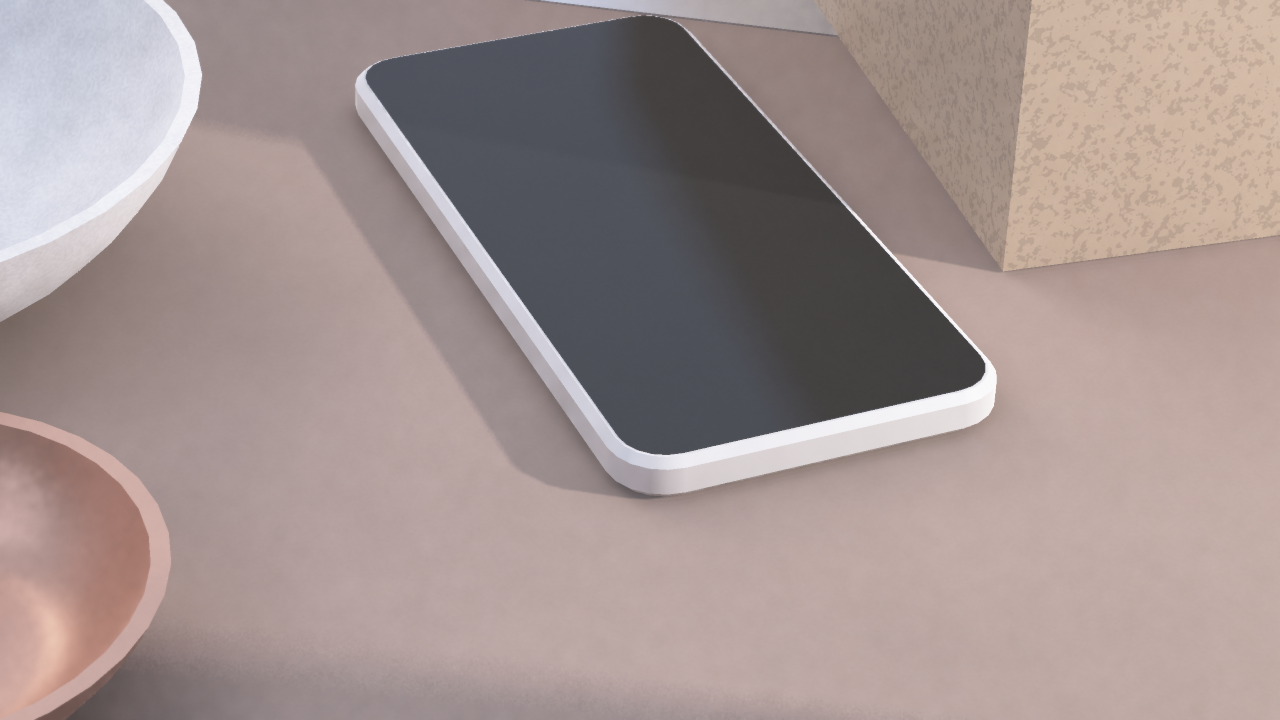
Operator: Please report how much more distance separates the camera from the phone located at (669,256) than from the spot at (325,642). Round it.
Robot: 3 in.
Operator: Please report how much more distance separates the camera from the spot at (341,349) than from the spot at (23,695). Round it.
Robot: 3 in.
Operator: Range to the spot at (136,110)? Round it.
Robot: 22 in.
Operator: What depth does the camera see the spot at (858,313) at? Round it.
Robot: 21 in.
Operator: What distance is the spot at (707,60) from the camera at? Round it.
Robot: 24 in.
Operator: Checking: how far is the spot at (714,119) from my camera right now? Round it.
Robot: 24 in.
